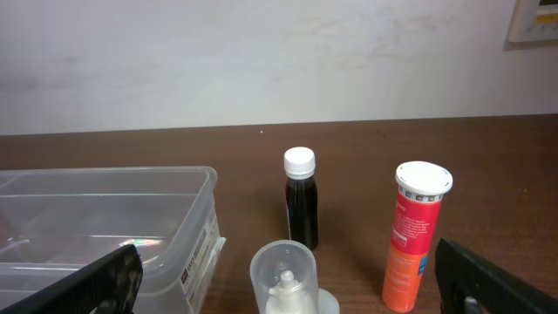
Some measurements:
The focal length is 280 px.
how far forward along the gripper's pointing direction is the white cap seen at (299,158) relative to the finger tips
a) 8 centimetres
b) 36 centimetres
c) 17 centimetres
c

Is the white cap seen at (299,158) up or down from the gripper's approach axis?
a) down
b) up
a

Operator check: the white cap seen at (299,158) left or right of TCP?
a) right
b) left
a

